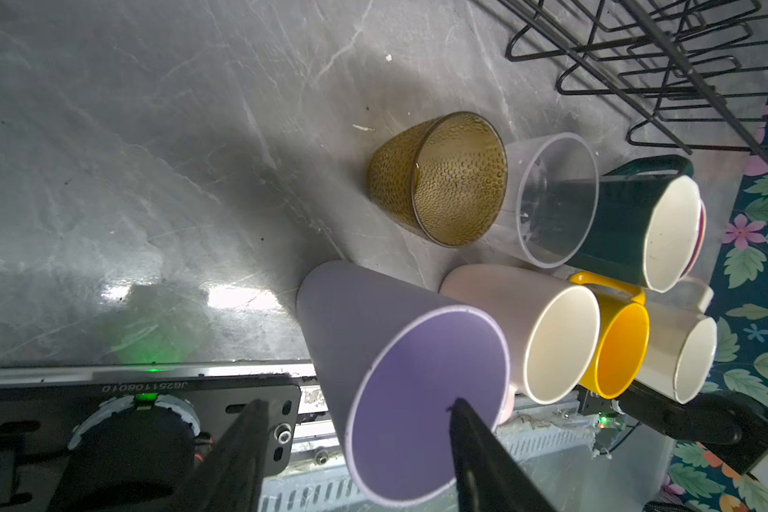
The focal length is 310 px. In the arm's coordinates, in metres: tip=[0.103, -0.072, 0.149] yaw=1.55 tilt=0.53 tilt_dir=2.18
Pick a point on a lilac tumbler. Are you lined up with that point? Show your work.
Lilac tumbler: at (380, 345)
Where the gripper would land: (268, 283)
Offset right in the picture ~ 0.018 m
Offset up in the picture ~ 0.009 m (as if seen from straight overhead; perspective puts the point's pixel below the landing spot)
Picture right, in the arm's axes = (cos(yaw), sin(yaw)) = (cos(1.55), sin(1.55)) = (0.021, 1.000)
Picture up, in the arm's axes = (-sin(yaw), cos(yaw)) = (-1.000, 0.021)
Move = offset right * picture right + offset up * picture up = 0.018 * (0.021, 1.000) + 0.009 * (-1.000, 0.021) = (-0.009, 0.018) m
New position = tip + move = (0.103, -0.072) + (-0.009, 0.018) = (0.094, -0.054) m
Length of the move = sqrt((-0.009)**2 + 0.018**2) = 0.02012 m
Lined up (within 0.02 m)? 0.02012 >= 0.02, so no
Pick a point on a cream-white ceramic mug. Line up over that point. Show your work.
Cream-white ceramic mug: at (527, 315)
Where the gripper would land: (268, 283)
Offset right in the picture ~ 0.150 m
Offset up in the picture ~ -0.017 m
Picture right, in the arm's axes = (cos(yaw), sin(yaw)) = (cos(1.55), sin(1.55)) = (0.021, 1.000)
Picture up, in the arm's axes = (-sin(yaw), cos(yaw)) = (-1.000, 0.021)
Move = offset right * picture right + offset up * picture up = 0.150 * (0.021, 1.000) + (-0.017) * (-1.000, 0.021) = (0.020, 0.150) m
New position = tip + move = (0.103, -0.072) + (0.020, 0.150) = (0.123, 0.078) m
Length of the move = sqrt(0.020**2 + 0.150**2) = 0.151 m
Lined up already (within 0.02 m)? 0.151 >= 0.02, so no
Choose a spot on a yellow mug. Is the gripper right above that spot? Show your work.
Yellow mug: at (618, 359)
Where the gripper would land: (268, 283)
Offset right in the picture ~ 0.295 m
Offset up in the picture ~ -0.084 m
Picture right, in the arm's axes = (cos(yaw), sin(yaw)) = (cos(1.55), sin(1.55)) = (0.021, 1.000)
Picture up, in the arm's axes = (-sin(yaw), cos(yaw)) = (-1.000, 0.021)
Move = offset right * picture right + offset up * picture up = 0.295 * (0.021, 1.000) + (-0.084) * (-1.000, 0.021) = (0.090, 0.293) m
New position = tip + move = (0.103, -0.072) + (0.090, 0.293) = (0.193, 0.221) m
Length of the move = sqrt(0.090**2 + 0.293**2) = 0.307 m
Lined up (within 0.02 m)? 0.307 >= 0.02, so no
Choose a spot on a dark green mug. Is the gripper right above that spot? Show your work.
Dark green mug: at (640, 243)
Where the gripper would land: (268, 283)
Offset right in the picture ~ 0.241 m
Offset up in the picture ~ 0.025 m
Picture right, in the arm's axes = (cos(yaw), sin(yaw)) = (cos(1.55), sin(1.55)) = (0.021, 1.000)
Picture up, in the arm's axes = (-sin(yaw), cos(yaw)) = (-1.000, 0.021)
Move = offset right * picture right + offset up * picture up = 0.241 * (0.021, 1.000) + 0.025 * (-1.000, 0.021) = (-0.020, 0.242) m
New position = tip + move = (0.103, -0.072) + (-0.020, 0.242) = (0.083, 0.170) m
Length of the move = sqrt((-0.020)**2 + 0.242**2) = 0.243 m
Lined up (within 0.02 m)? 0.243 >= 0.02, so no
